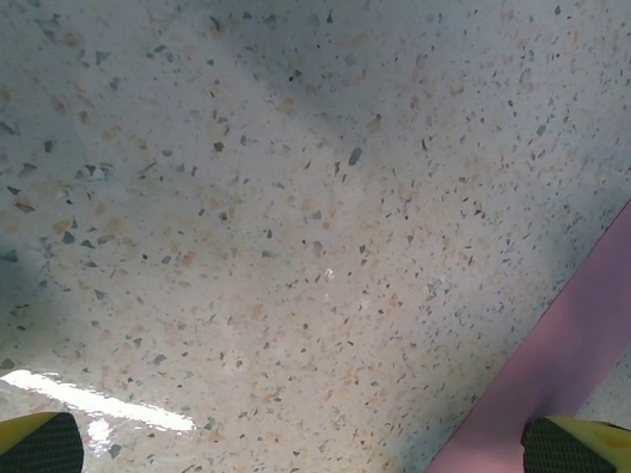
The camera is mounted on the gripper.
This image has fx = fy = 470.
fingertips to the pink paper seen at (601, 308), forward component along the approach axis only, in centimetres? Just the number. 14.5
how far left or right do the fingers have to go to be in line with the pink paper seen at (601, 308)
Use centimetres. 16.0 right
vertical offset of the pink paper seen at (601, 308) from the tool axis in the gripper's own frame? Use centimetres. 5.9 down
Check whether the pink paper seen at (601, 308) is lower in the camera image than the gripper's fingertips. no
